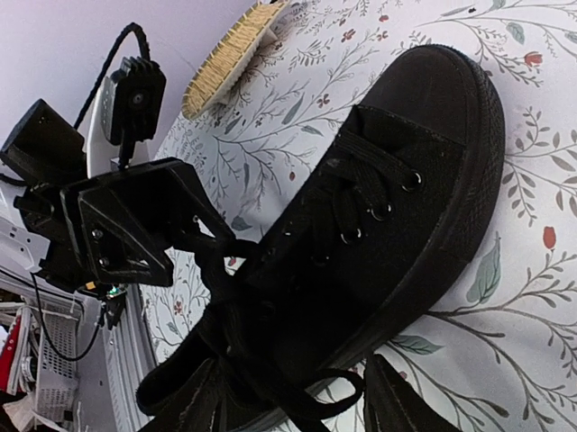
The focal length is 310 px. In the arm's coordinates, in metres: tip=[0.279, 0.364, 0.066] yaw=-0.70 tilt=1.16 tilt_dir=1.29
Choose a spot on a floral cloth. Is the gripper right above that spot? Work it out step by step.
Floral cloth: pixel (489, 357)
Going straight down, the gripper lands at: (379, 368)
Error right in the picture ≈ 0.053 m
Error up in the picture ≈ -0.005 m (measured in the arm's xy plane; from this camera angle, the point appears above the landing spot)
Picture right, in the arm's axes = (cos(yaw), sin(yaw)) = (cos(-0.70), sin(-0.70)) = (0.765, -0.644)
Picture up, in the arm's axes = (-sin(yaw), cos(yaw)) = (0.644, 0.765)
Move = error right × picture right + error up × picture up = 0.053 × (0.765, -0.644) + (-0.005) × (0.644, 0.765) = (0.037, -0.038) m
Goal = tip + move = (0.279, 0.364) + (0.037, -0.038) = (0.316, 0.326) m
Length of the move = √(0.037² + (-0.038)²) = 0.053 m
Lined up (within 0.02 m)? 0.053 ≥ 0.02, so no
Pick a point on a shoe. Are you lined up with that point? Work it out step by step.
Shoe: pixel (385, 224)
Going straight down, the gripper lands at: (379, 368)
Error right in the picture ≈ 0.030 m
Error up in the picture ≈ 0.053 m
Picture right, in the arm's axes = (cos(yaw), sin(yaw)) = (cos(-0.70), sin(-0.70)) = (0.765, -0.644)
Picture up, in the arm's axes = (-sin(yaw), cos(yaw)) = (0.644, 0.765)
Move = error right × picture right + error up × picture up = 0.030 × (0.765, -0.644) + 0.053 × (0.644, 0.765) = (0.057, 0.021) m
Goal = tip + move = (0.279, 0.364) + (0.057, 0.021) = (0.336, 0.385) m
Length of the move = √(0.057² + 0.021²) = 0.061 m
Lined up (within 0.02 m)? 0.061 ≥ 0.02, so no
